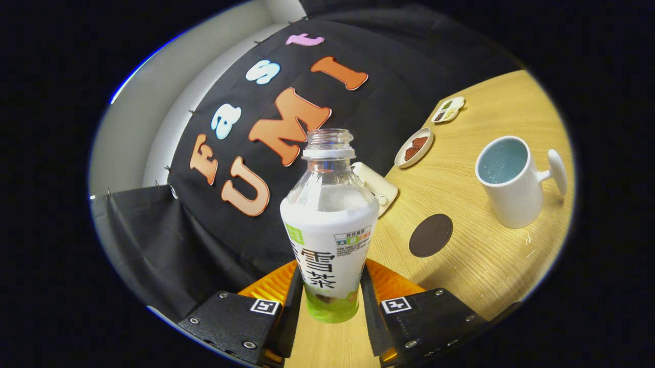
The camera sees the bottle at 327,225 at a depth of 0.08 m.
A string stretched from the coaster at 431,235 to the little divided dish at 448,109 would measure 0.56 m.
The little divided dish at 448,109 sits 0.45 m from the camera.
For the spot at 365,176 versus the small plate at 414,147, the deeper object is the small plate at 414,147.
